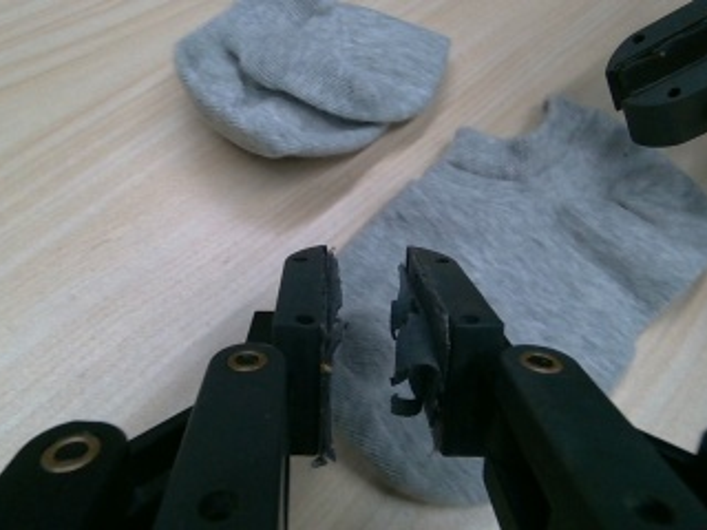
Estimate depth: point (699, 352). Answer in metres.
0.145m
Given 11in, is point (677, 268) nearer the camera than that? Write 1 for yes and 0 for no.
1
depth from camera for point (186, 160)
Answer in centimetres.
15.0cm
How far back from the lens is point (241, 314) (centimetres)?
12.8cm
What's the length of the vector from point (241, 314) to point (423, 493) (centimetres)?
6.3cm
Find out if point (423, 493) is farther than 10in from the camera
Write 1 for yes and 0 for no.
0
